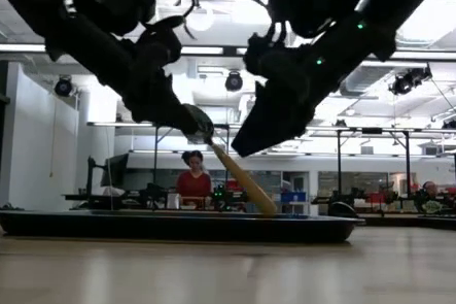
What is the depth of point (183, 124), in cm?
45.2
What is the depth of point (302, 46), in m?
0.390
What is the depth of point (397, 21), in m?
0.389
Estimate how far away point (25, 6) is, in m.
0.403
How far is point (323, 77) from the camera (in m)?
0.380
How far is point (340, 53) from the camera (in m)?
0.375
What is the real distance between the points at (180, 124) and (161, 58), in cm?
10.3
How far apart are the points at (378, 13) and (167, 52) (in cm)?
24.8
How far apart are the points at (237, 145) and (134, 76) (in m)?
0.137
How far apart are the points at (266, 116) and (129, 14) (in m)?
0.233
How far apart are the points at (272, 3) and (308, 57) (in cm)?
8.8
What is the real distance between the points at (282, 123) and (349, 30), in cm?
13.0
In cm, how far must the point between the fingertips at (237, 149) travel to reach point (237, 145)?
2.4
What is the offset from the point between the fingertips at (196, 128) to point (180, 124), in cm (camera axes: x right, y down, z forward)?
-2.0, -0.4, -1.3
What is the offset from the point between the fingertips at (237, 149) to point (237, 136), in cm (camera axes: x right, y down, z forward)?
-0.2, -1.4, -2.5
